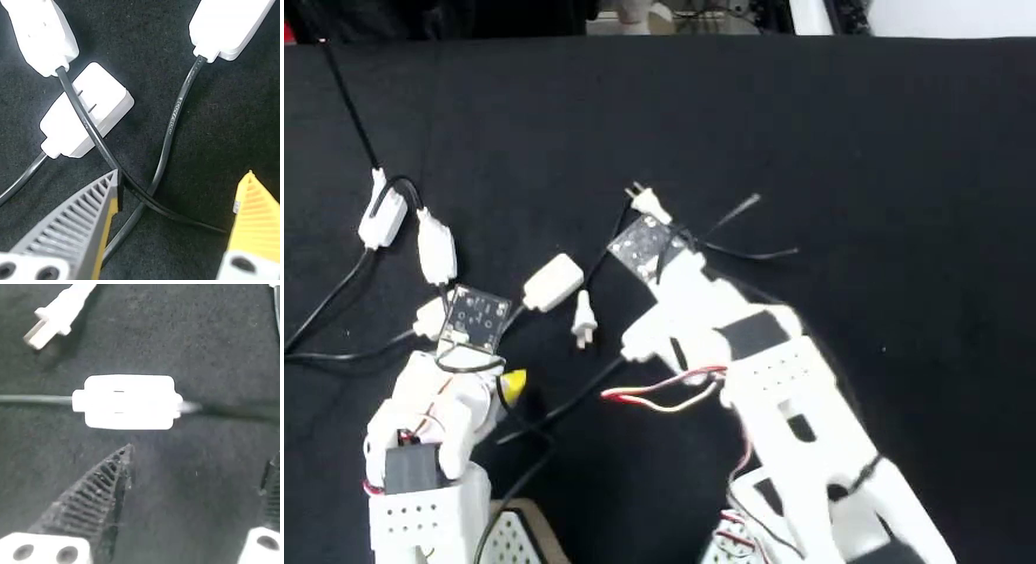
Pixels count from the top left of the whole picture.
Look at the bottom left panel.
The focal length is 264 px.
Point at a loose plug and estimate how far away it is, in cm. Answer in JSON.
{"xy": [57, 313], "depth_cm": 13.9}
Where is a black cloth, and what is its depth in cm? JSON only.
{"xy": [209, 342], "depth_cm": 16.6}
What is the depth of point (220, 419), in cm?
17.3
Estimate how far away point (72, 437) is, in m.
0.163
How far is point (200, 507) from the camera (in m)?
0.178
